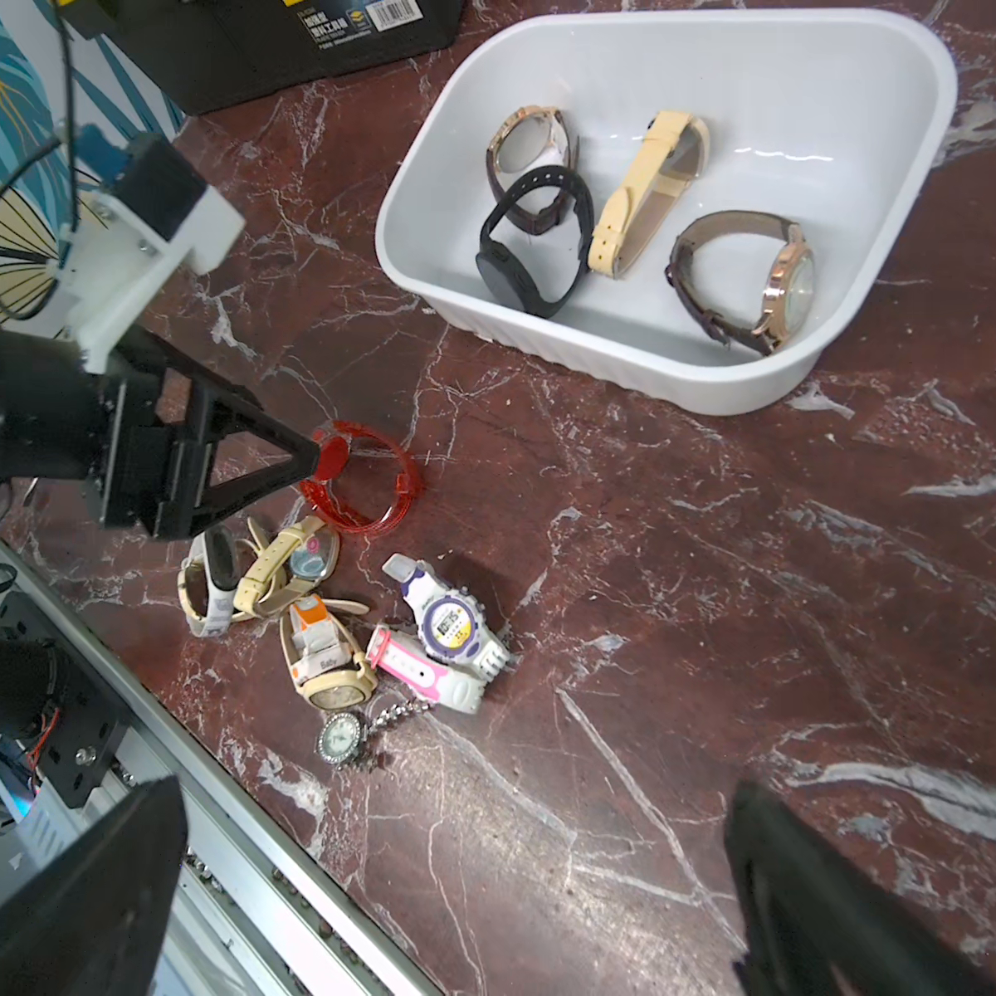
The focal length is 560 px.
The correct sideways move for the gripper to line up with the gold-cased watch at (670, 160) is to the right.
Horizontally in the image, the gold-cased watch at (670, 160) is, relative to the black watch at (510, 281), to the right.
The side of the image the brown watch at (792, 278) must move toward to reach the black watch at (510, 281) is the left.
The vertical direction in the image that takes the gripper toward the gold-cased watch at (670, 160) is up.
